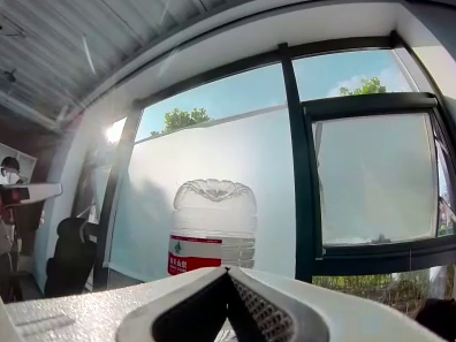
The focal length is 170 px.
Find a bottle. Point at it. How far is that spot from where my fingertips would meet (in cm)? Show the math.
Where the fingertips would meet: at (221, 263), depth ~ 10.7 cm
Bottle: at (210, 227), depth ~ 38.3 cm
Forward = object depth - fingertip depth = 38.3 - 10.7 = 27.6 cm
Right of the fingertips ~ -4.2 cm
Down from the fingertips ~ 5.0 cm
Distance = sqrt(forward**2 + right**2 + down**2) = sqrt(27.6**2 + (-4.2)**2 + 5.0**2) = 28.4 cm
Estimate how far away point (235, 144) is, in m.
1.127
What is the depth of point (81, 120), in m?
1.920
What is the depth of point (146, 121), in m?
1.681
